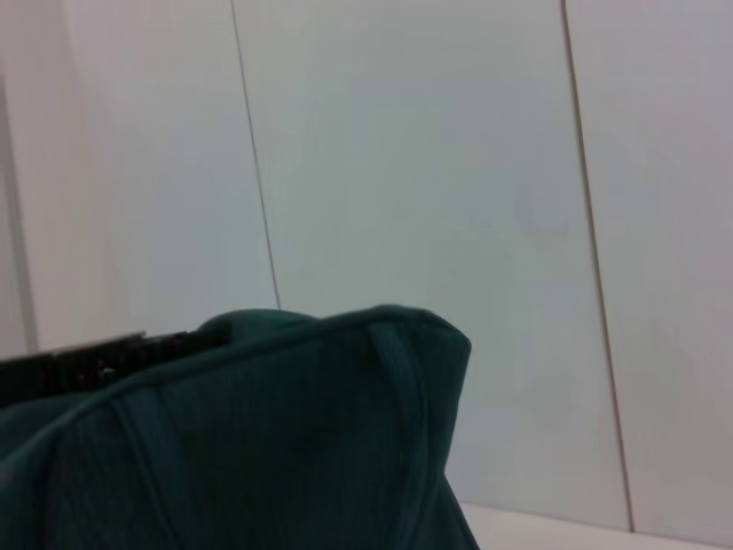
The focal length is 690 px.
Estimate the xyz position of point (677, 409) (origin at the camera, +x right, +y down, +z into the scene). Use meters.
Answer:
(0.205, 0.089, 0.472)

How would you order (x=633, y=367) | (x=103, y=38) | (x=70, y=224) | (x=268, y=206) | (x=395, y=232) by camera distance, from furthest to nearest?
(x=70, y=224)
(x=103, y=38)
(x=268, y=206)
(x=395, y=232)
(x=633, y=367)

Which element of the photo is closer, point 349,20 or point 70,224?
point 349,20

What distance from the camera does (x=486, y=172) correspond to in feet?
1.829

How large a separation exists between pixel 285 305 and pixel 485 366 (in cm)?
25.7

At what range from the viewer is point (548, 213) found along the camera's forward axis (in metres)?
0.524

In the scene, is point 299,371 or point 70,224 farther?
point 70,224

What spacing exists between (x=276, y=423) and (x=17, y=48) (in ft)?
3.798

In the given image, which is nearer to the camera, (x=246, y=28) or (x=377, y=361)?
(x=377, y=361)

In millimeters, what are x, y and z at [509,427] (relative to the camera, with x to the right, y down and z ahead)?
(111, 123, 570)

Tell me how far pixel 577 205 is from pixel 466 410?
0.204 metres

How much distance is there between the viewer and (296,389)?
0.985 ft

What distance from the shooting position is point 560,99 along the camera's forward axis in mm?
508

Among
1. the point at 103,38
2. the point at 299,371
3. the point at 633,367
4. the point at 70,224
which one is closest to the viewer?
the point at 299,371

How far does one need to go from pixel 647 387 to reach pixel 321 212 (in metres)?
0.348

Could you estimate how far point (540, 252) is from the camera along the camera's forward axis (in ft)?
1.747

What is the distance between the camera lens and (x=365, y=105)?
63.3 centimetres

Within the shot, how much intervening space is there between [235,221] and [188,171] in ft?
0.335

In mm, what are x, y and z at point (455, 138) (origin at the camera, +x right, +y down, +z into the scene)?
(67, -115, 573)

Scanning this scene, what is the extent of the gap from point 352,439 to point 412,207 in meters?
0.336

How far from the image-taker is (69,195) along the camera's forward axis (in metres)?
1.122

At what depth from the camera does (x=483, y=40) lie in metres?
0.544

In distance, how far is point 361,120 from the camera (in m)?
0.638
